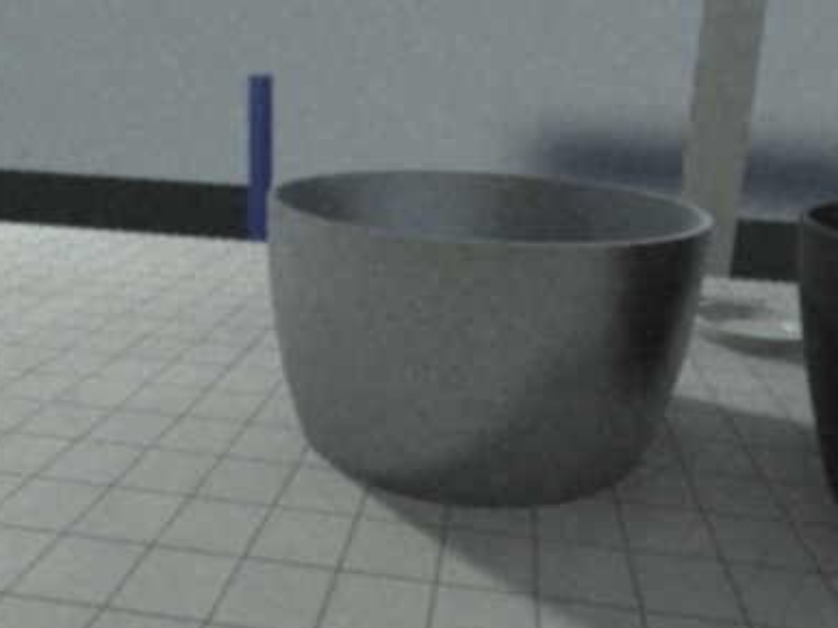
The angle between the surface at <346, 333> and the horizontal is 85°.
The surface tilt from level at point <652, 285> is 88°.
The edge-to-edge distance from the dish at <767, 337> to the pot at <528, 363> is 87mm.
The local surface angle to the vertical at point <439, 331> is 4°.
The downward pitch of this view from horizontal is 17°.
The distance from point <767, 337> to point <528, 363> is 207mm.
